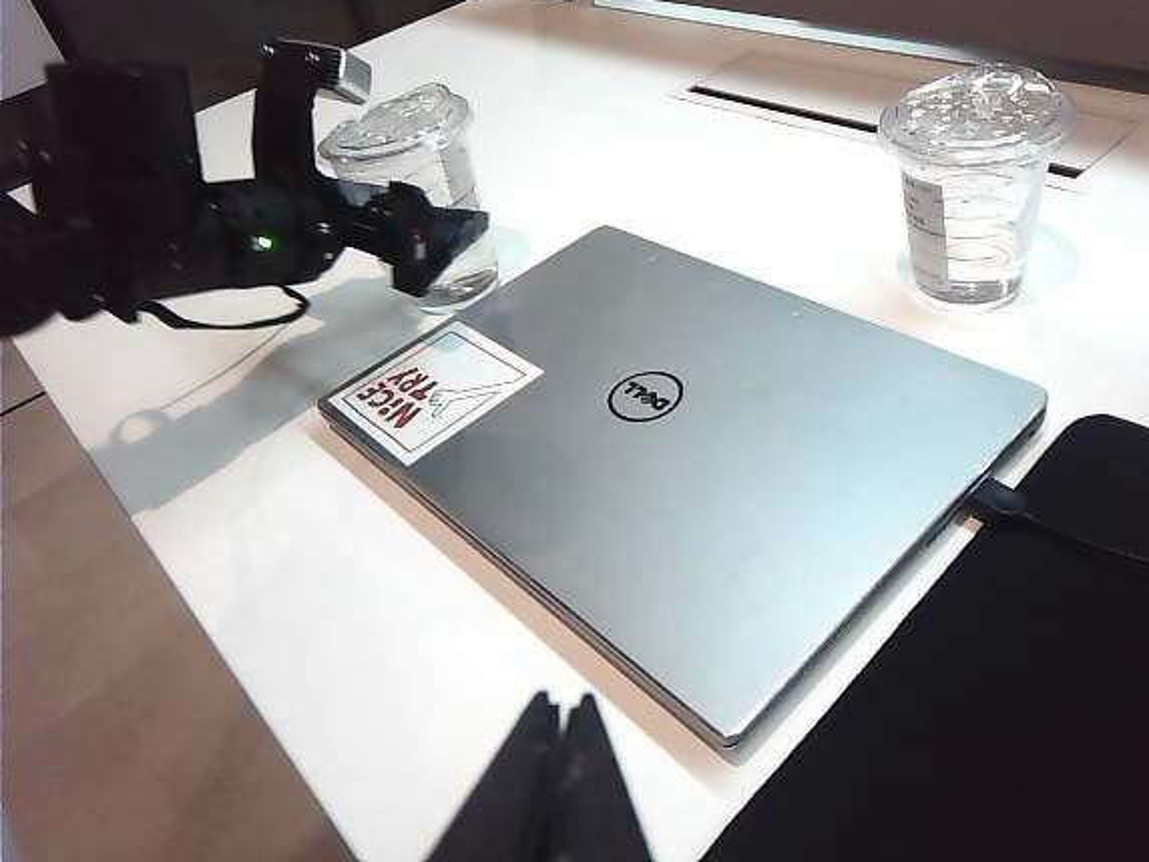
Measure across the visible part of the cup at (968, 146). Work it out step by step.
True size: about 12.4 cm
Edge pixels: (921, 289), (995, 66)
Size in pixels = sqrt((995 - 921)^2 + (289 - 66)^2) = 235 px
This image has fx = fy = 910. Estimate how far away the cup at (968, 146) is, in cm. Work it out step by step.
Distance = focal length * true size / size in pixels = 910 * 12.4 / 235 = 48.0 cm
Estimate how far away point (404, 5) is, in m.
2.950
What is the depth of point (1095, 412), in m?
0.440
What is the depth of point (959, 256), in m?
0.490
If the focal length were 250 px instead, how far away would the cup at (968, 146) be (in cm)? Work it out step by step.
Distance = focal length * true size / size in pixels = 250 * 12.4 / 235 = 13.2 cm
